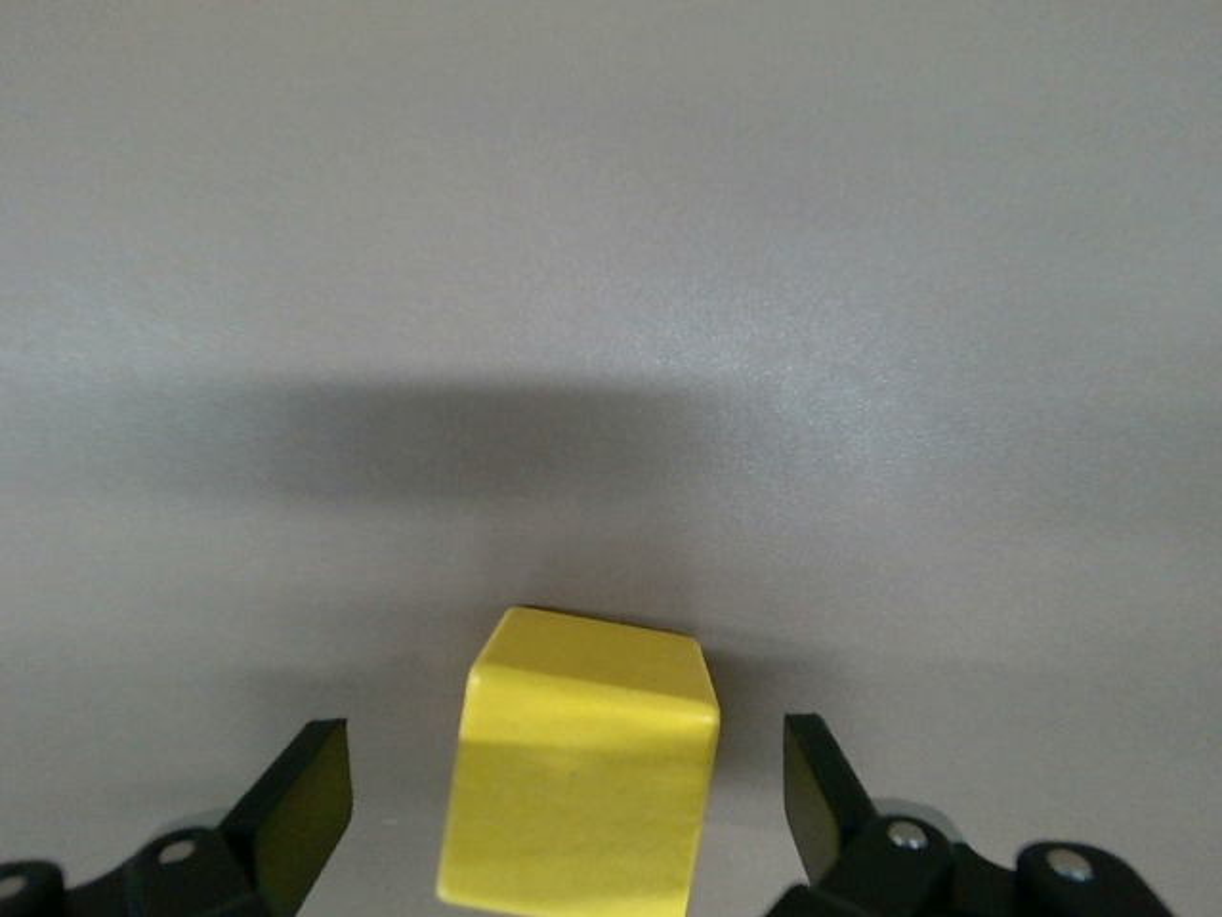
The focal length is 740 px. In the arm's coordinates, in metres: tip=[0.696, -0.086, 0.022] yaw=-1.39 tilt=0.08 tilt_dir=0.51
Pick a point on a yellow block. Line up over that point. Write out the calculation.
Yellow block: at (583, 788)
Spot straight below the gripper: (567, 730)
Gap right in the image ≈ 0.004 m
Gap up in the image ≈ -0.005 m
Image right, in the arm's axes = (cos(yaw), sin(yaw)) = (cos(-1.39), sin(-1.39)) = (0.180, -0.984)
Image up, in the arm's axes = (-sin(yaw), cos(yaw)) = (0.984, 0.180)
Move = gap right · image right + gap up · image up = 0.004 · (0.180, -0.984) + (-0.005) · (0.984, 0.180) = (-0.004, -0.005) m
New position = tip + move = (0.696, -0.086) + (-0.004, -0.005) = (0.692, -0.091) m
Distance to move = √((-0.004)² + (-0.005)²) = 0.006 m
Lined up before moving (within 0.02 m)? 0.006 < 0.02, so yes
